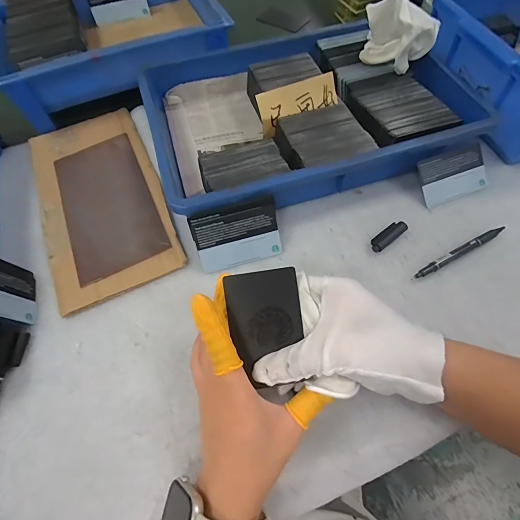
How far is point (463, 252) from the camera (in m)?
0.347
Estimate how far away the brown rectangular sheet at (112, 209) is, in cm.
39.8
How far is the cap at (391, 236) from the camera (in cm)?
35.7
